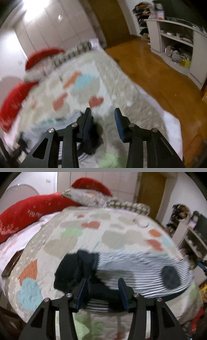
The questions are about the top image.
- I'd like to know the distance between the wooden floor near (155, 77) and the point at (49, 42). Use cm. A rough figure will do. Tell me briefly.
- As the crow flies, the wooden floor near (155, 77) to the point at (49, 42) is 246 cm.
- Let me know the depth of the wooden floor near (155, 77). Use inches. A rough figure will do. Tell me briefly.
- The estimated depth of the wooden floor near (155, 77) from the camera is 34 in.
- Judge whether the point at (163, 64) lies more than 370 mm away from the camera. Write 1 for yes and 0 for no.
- 1
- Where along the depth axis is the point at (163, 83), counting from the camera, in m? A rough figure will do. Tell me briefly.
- The point at (163, 83) sits 0.75 m from the camera.
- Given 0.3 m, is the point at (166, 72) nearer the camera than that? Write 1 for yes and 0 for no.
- 0
